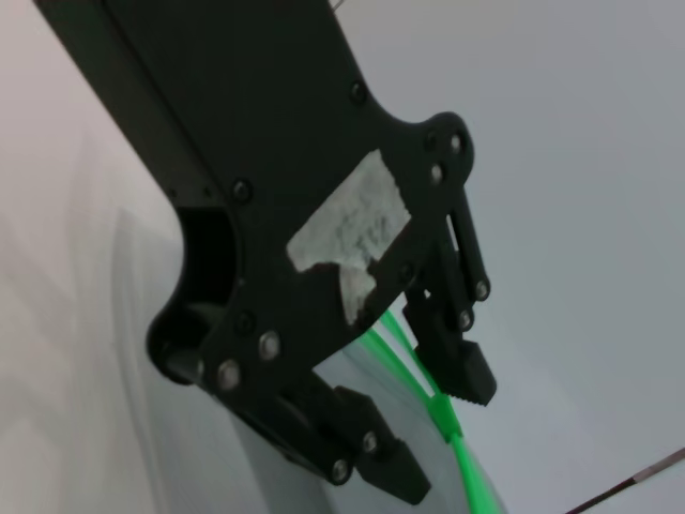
[request] Say the depth of pixel (605, 201). Report lengths in mm. Just the number.
[reply] 411
[request] Say the depth of pixel (45, 180). Report lengths in mm. Just the number.
[reply] 331
[request] Say the depth of pixel (653, 160). Report lengths in mm. Just the number.
[reply] 400
